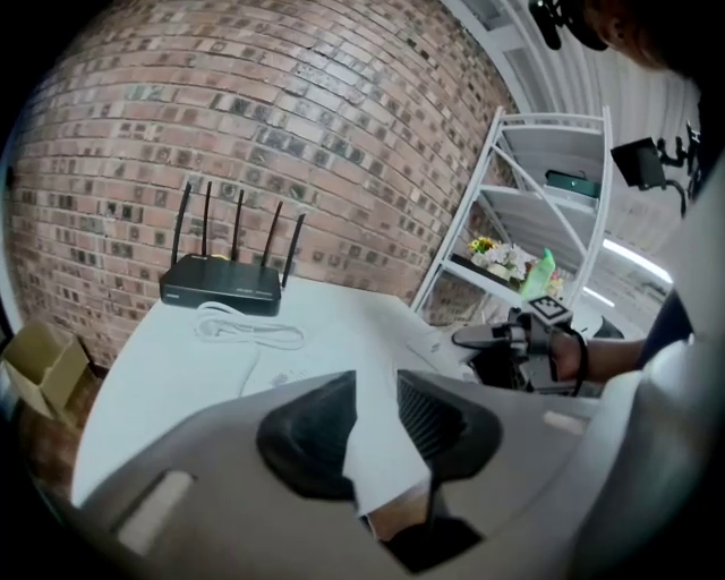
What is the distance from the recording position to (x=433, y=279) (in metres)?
0.80

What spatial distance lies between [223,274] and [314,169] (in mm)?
383

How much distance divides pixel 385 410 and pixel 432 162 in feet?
2.70

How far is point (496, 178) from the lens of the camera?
0.79m

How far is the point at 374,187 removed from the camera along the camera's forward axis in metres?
0.54

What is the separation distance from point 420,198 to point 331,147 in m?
0.40

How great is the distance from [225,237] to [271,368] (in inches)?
16.84

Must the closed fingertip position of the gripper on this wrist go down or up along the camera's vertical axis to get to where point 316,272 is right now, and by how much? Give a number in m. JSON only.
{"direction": "up", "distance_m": 0.110}

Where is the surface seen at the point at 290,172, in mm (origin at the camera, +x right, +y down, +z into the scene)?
(-222, -334, 413)

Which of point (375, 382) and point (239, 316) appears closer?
point (239, 316)

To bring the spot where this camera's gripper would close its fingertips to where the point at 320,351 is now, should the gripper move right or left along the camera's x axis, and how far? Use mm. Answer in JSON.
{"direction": "left", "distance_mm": 97}

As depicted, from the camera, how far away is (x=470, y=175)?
691 millimetres

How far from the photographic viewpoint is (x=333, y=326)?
39.7cm

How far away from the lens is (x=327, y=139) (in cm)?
40.8

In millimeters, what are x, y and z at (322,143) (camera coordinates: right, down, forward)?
(-134, -431, 407)

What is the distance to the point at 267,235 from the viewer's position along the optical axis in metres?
0.47

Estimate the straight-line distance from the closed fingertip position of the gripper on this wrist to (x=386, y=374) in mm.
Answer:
241

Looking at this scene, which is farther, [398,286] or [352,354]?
[398,286]

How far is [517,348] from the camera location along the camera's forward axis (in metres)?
0.18

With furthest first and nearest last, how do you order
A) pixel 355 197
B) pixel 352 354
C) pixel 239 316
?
pixel 355 197 > pixel 352 354 > pixel 239 316

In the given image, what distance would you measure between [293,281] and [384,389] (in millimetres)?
419

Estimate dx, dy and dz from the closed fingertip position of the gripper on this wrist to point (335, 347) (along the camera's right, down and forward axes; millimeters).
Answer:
(-73, 67, 225)

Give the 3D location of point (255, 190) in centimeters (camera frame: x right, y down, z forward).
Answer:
(-31.7, -27.6, 39.2)

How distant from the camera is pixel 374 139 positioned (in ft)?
1.51

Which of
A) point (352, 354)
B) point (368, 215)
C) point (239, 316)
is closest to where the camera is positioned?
point (239, 316)

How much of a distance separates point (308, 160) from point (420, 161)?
423 millimetres

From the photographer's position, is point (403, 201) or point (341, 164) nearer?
point (341, 164)
